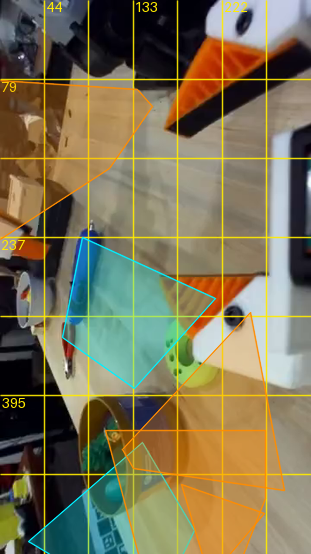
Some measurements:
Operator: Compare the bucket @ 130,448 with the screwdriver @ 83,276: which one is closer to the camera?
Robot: the bucket
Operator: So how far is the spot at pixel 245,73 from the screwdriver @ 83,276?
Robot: approx. 53.9 centimeters
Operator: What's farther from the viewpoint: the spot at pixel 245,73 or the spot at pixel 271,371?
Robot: the spot at pixel 245,73
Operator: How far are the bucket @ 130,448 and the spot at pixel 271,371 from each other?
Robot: approx. 29.6 centimeters
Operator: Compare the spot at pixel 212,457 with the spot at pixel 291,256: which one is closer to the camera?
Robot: the spot at pixel 291,256
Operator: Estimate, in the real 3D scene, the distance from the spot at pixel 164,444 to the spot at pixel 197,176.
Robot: approx. 34.5 centimeters
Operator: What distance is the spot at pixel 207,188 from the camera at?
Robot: approx. 40.4 centimeters
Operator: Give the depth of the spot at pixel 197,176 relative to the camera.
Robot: approx. 42.1 centimeters
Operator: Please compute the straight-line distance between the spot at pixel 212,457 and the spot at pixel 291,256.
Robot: approx. 35.6 centimeters
